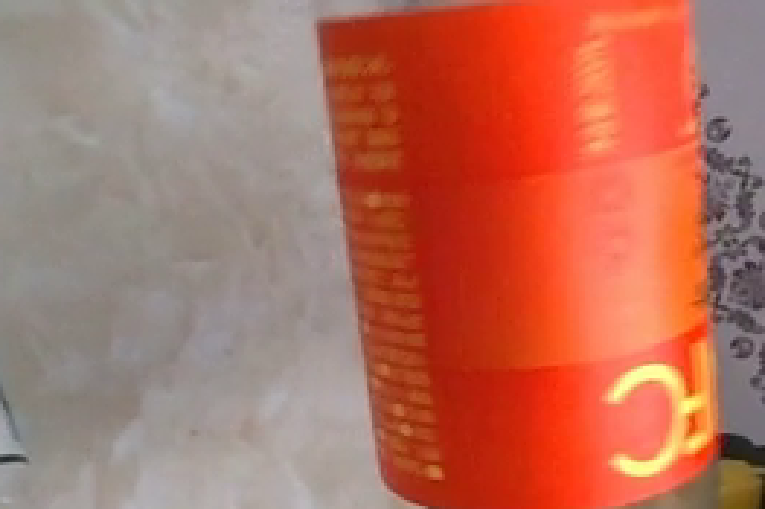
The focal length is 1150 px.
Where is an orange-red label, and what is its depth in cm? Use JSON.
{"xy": [516, 152], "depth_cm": 15.8}
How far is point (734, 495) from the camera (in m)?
0.232
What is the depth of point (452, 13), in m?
0.155
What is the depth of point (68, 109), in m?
0.417
